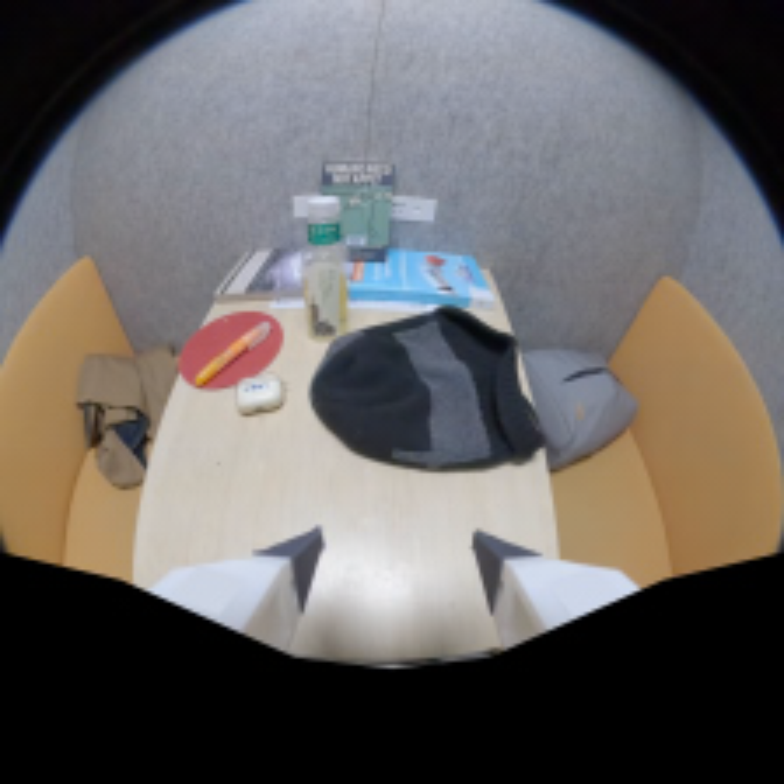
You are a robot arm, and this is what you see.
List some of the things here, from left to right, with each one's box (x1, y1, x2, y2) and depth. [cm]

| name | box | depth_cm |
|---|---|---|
| red round coaster | [178, 312, 284, 388] | 41.6 |
| orange marker | [196, 322, 270, 385] | 40.6 |
| white earbud case | [238, 374, 284, 413] | 33.8 |
| clear plastic bottle | [304, 196, 346, 340] | 34.0 |
| black gray beanie | [312, 308, 542, 469] | 36.1 |
| green sign | [322, 161, 396, 248] | 48.9 |
| blue magazine | [346, 248, 494, 308] | 54.3 |
| gray bag | [522, 350, 637, 469] | 58.8 |

